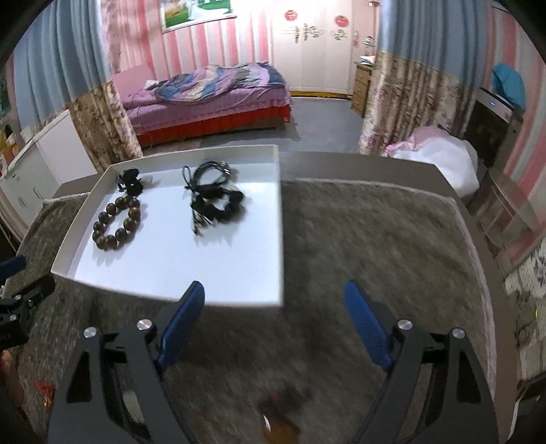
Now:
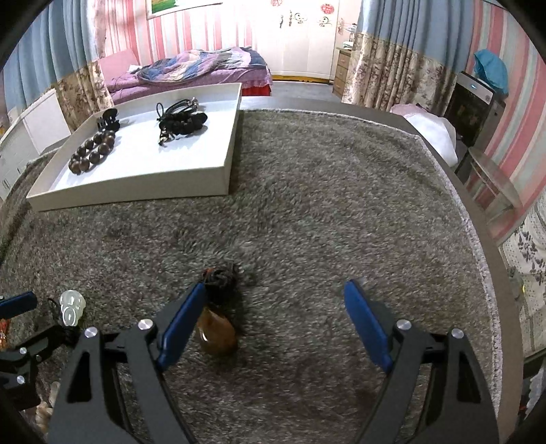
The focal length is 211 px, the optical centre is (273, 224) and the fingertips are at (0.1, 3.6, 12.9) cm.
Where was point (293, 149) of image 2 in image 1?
[340, 248]
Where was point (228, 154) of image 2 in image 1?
[281, 275]
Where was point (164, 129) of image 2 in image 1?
[198, 214]
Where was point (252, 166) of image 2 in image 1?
[300, 274]
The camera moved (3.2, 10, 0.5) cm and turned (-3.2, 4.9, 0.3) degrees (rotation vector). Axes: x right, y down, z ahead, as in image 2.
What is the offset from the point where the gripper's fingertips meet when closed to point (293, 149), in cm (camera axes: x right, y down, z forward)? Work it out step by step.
Match in image 1: (340, 248)
Lens distortion: small
Without the rotation = (340, 248) rotated by (3.2, -4.9, -0.3) degrees = (320, 235)
Shift in y = 235 - 149 = 86 px
Pixels from centre = 235 - 224 = 11 px
Depth = (focal length * move down - pixels from centre * move ahead) / shift = (211 * 10 - 11 * 0.5) / 86 = (2110 - 5.5) / 86 = 2104.5 / 86 = 24.5 cm
Right of the camera ≈ 2.5 cm
Down from the camera ≈ -9.1 cm
From the fingertips = (right, down, depth) - fingertips = (2.5, -9.1, 24.5) - (0.1, 3.6, 12.9) = (2.4, -12.7, 11.6) cm
Between the fingers? no
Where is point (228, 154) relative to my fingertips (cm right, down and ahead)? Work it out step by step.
Match in image 1: (281, 275)
Lens distortion: small
Without the rotation = (281, 275) rotated by (3.2, -4.9, -0.3) degrees = (263, 263)
Shift in y = 263 - 154 = 109 px
Pixels from centre = 263 - 224 = 39 px
Depth = (focal length * move down - pixels from centre * move ahead) / shift = (211 * 10 - 39 * 0.5) / 109 = (2110 - 19.5) / 109 = 2090.5 / 109 = 19.2 cm
Right of the camera ≈ -4.3 cm
Down from the camera ≈ -6.7 cm
From the fingertips = (right, down, depth) - fingertips = (-4.3, -6.7, 19.2) - (0.1, 3.6, 12.9) = (-4.4, -10.3, 6.3) cm
Between the fingers? no
